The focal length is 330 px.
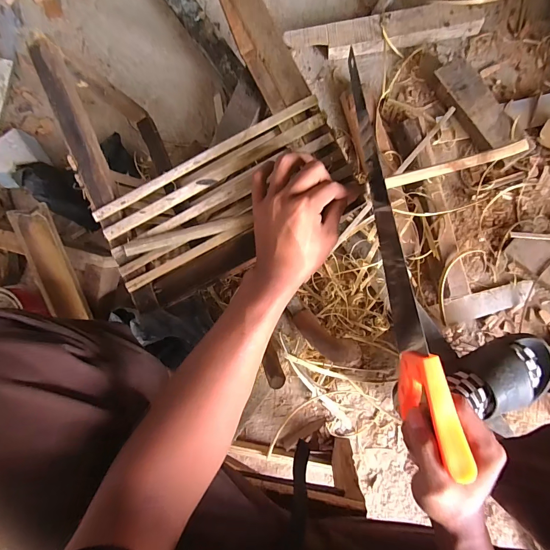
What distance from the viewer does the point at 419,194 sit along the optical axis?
25.74 inches

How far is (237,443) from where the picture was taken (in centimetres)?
69.5

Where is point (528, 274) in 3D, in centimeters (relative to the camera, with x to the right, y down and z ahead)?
(50.7, 0.0, 66.2)

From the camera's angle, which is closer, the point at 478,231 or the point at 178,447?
the point at 178,447

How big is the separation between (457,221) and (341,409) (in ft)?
1.52

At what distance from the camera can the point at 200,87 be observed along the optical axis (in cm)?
77.3

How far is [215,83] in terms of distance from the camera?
0.77m

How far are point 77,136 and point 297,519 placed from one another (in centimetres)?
52.6

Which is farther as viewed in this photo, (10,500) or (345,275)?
(345,275)

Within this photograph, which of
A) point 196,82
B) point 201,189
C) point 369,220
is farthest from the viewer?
point 196,82

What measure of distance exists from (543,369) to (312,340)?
388 millimetres

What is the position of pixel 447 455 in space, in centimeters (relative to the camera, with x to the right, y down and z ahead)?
(14.2, 14.9, 27.2)

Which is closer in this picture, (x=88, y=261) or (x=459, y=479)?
(x=459, y=479)

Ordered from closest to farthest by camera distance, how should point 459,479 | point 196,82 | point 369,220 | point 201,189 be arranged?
point 459,479, point 201,189, point 369,220, point 196,82

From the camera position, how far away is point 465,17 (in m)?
0.66

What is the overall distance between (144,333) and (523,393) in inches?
25.80

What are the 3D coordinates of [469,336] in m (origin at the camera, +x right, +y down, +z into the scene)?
(0.398, 0.126, 0.676)

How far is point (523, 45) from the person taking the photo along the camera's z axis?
2.282 ft

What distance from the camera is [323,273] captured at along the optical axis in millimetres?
651

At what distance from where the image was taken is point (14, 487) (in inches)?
10.61

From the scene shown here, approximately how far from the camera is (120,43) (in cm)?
80.4

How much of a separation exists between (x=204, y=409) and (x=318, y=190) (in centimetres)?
22.9

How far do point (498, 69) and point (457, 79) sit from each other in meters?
0.12
